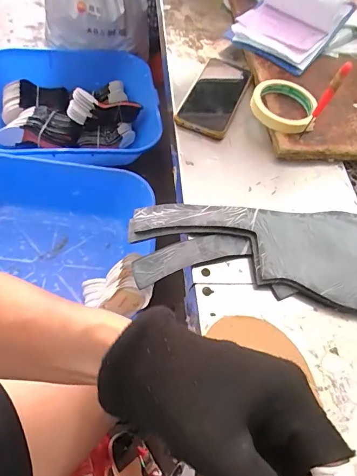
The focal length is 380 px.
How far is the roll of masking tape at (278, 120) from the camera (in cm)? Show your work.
Edges: (249, 105), (317, 105)
Actual size ≈ 9.7 cm
Size in the image = 317 − 249 = 68 px
Depth = focal length × actual size / size in the image = 380 × 9.7 / 68 = 54.2 cm
